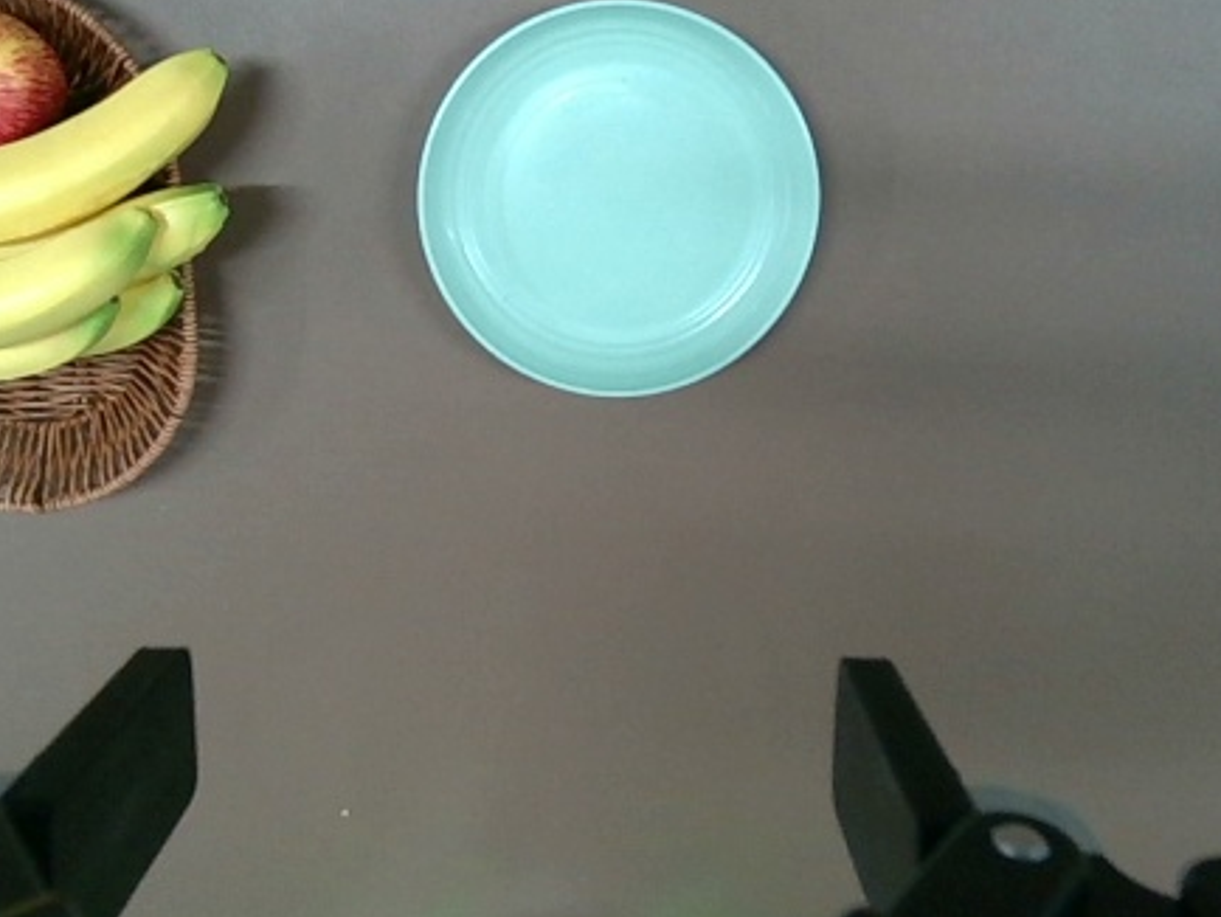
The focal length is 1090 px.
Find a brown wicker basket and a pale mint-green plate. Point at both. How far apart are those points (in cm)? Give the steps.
Brown wicker basket: at (60, 437), depth: about 59.1 cm
Pale mint-green plate: at (617, 167), depth: about 55.9 cm
Gap in the image plane: about 33.4 cm
Depth gap = 59.1 - 55.9 = 3.2 cm
Distance = sqrt(gap in the image plane^2 + depth gap^2) = sqrt(33.4^2 + 3.2^2) = 33.6 cm
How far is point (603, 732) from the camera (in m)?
0.64
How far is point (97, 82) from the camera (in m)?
0.54
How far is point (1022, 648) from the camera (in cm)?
62.0
